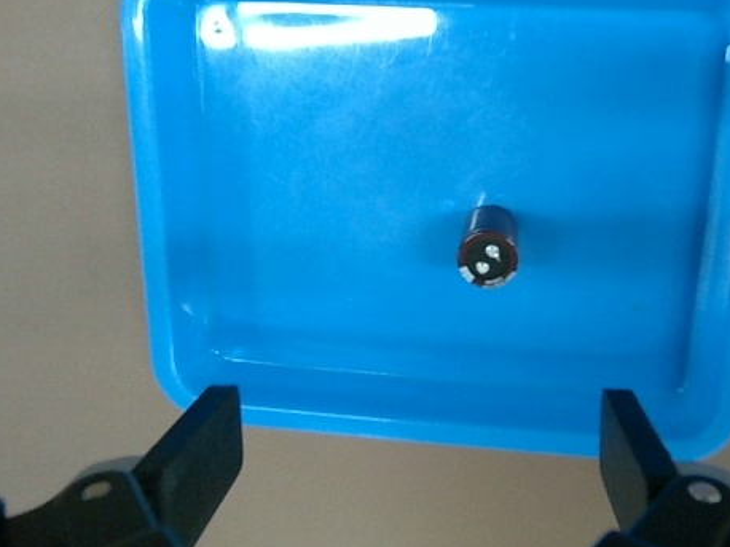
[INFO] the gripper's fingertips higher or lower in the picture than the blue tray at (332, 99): lower
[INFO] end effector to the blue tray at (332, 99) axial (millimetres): 184
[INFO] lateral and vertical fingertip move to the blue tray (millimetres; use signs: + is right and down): (-60, -96)
